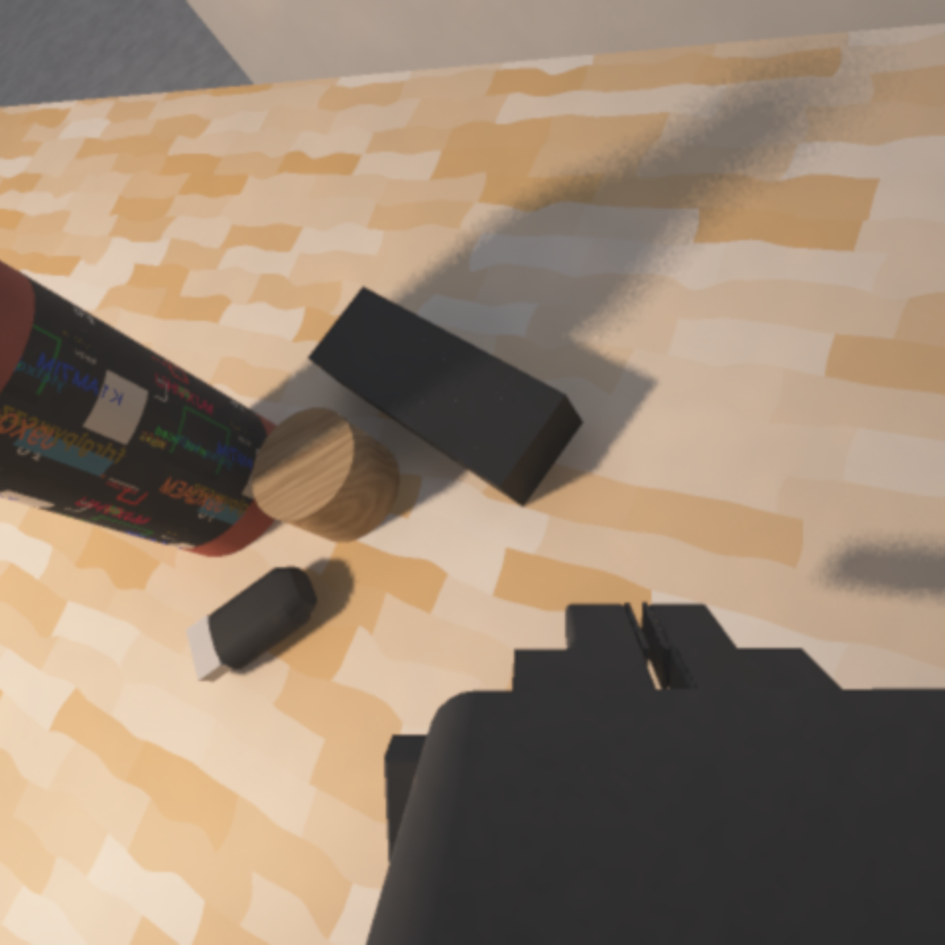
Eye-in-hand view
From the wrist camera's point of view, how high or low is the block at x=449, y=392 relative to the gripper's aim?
up by 0.050 m
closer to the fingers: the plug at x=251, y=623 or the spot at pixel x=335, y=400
the plug at x=251, y=623
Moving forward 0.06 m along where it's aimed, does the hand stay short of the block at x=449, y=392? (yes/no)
yes
